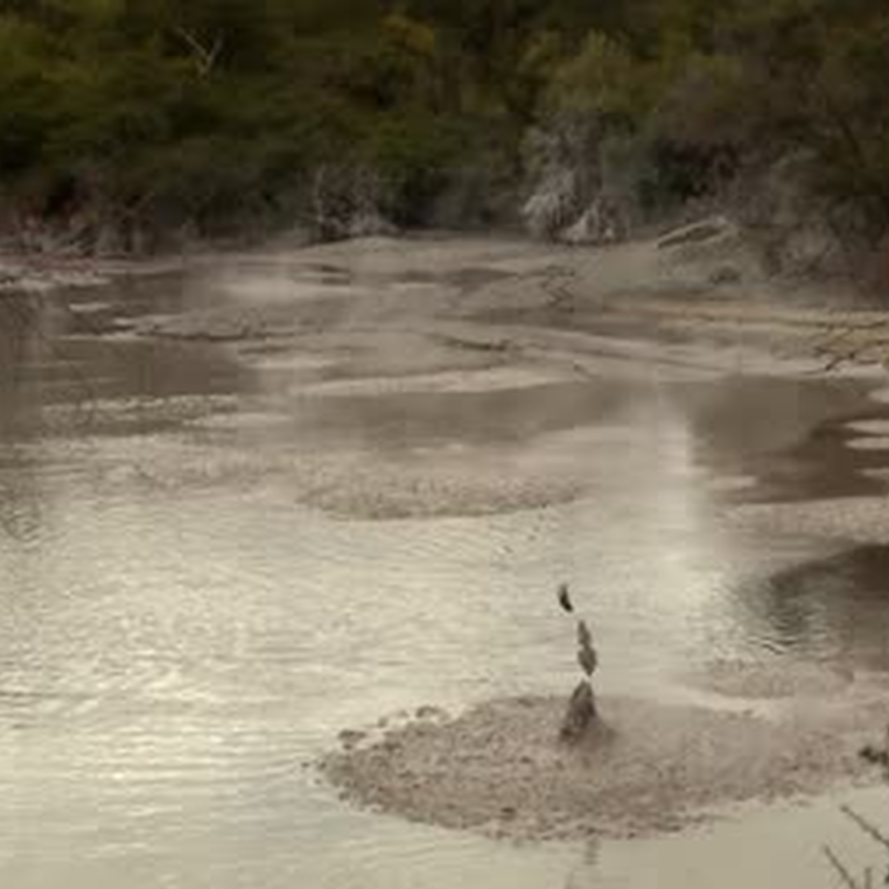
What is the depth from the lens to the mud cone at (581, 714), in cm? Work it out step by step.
Edge pixels: (587, 678), (565, 743)
Physical span parallel to the image plane ≈ 33.0 cm
Span in pixels = sqrt((587 - 565)^2 + (743 - 678)^2) = 69 px
Focal length ≈ 2030 px
Depth = focal length * physical span / span in pixels = 2030 * 33.0 / 69 = 970.9 cm
